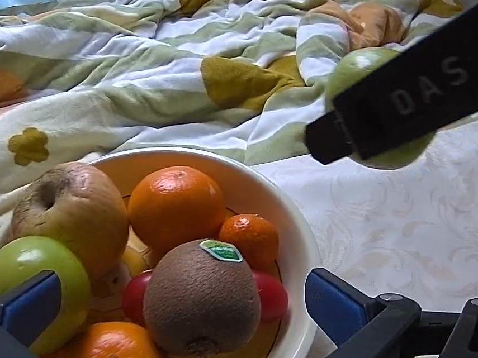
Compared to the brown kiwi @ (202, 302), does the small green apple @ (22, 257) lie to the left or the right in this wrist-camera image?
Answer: Left
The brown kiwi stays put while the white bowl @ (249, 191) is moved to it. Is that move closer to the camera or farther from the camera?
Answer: Closer
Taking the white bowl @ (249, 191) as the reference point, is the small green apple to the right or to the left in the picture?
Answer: Left
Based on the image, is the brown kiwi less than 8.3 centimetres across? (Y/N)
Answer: Y
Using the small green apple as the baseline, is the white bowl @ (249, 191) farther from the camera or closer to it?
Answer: Farther
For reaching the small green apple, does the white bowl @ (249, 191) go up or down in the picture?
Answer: Down
